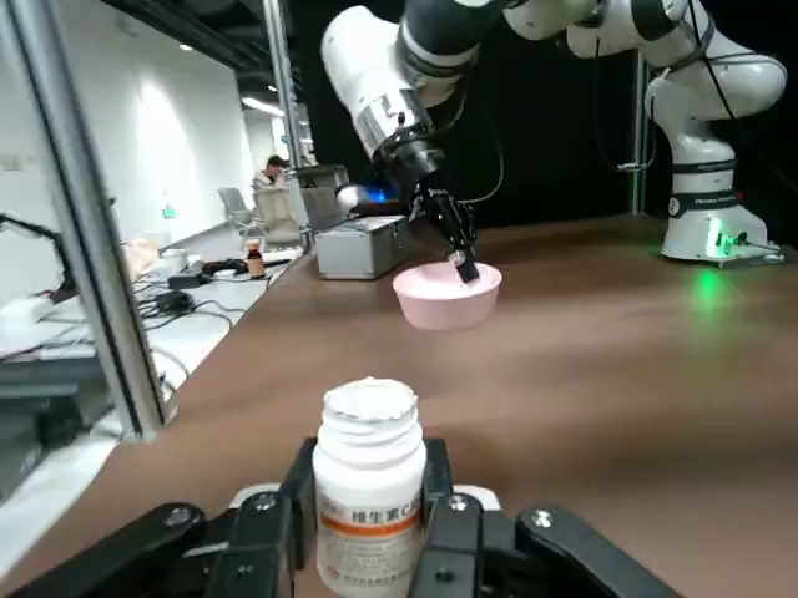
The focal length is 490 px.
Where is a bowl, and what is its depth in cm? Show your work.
Location: (437, 299)
Edge pixels: (398, 295), (496, 295)
Size in the image = 496 - 398 = 98 px
Actual size ≈ 9.0 cm
Depth = focal length × actual size / size in the image = 490 × 9.0 / 98 = 45.0 cm
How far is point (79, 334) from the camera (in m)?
1.002
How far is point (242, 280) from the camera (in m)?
1.338
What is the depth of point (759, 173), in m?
1.023
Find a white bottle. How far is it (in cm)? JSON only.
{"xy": [369, 457], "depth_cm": 12.5}
